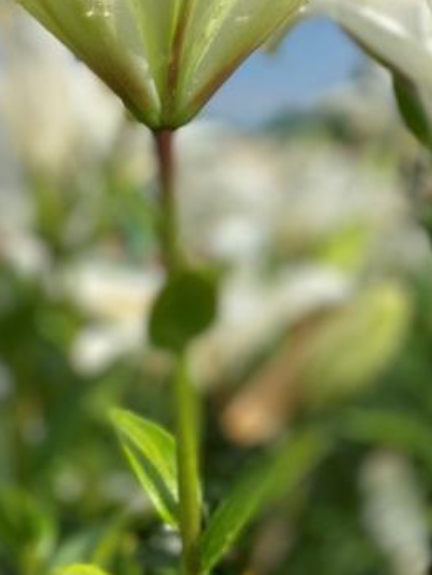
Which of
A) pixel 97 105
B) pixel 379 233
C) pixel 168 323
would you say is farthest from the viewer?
pixel 379 233

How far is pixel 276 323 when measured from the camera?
87 centimetres

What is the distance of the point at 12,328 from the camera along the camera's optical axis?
872mm

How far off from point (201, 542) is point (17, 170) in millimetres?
749

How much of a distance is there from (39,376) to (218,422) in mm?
248

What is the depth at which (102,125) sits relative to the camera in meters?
1.01

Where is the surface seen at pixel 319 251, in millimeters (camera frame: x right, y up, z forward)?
(93, 32, 1187)

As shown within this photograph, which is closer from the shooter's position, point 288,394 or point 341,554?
point 288,394

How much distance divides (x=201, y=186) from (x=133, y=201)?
37 centimetres

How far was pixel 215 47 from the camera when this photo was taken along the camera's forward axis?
0.30 metres

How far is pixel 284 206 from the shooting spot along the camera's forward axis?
1.35m

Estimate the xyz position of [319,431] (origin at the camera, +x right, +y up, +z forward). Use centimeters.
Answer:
(8, -12, 107)

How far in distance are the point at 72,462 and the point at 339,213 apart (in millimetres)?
509

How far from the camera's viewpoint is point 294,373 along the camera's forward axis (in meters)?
0.83

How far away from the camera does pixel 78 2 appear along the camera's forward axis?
30cm

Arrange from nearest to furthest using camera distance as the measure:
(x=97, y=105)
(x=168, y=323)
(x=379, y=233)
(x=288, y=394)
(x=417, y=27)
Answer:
1. (x=168, y=323)
2. (x=417, y=27)
3. (x=288, y=394)
4. (x=97, y=105)
5. (x=379, y=233)

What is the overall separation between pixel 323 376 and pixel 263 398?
3.7 inches

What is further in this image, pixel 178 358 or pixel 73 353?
pixel 73 353

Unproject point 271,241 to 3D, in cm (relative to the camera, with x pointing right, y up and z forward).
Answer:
(6, 5, 131)

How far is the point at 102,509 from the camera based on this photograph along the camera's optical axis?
0.86 metres

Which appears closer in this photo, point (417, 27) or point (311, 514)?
point (417, 27)

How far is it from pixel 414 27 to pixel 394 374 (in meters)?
1.15

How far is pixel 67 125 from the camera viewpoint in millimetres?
996
